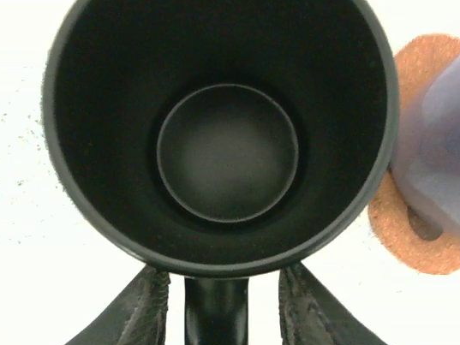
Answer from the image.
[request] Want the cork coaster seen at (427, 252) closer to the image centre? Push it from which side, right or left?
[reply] Right.
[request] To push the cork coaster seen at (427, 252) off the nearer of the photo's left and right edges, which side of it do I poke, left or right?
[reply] Left.
